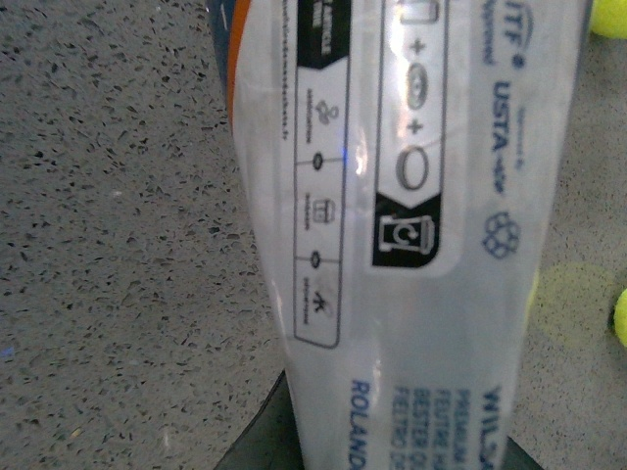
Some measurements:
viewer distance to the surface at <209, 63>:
14.9 cm
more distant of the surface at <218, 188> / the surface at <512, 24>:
The surface at <218, 188>
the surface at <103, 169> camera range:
13.4 cm
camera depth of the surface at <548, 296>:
24.3 cm
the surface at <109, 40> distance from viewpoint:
13.3 cm
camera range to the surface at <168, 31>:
14.2 cm
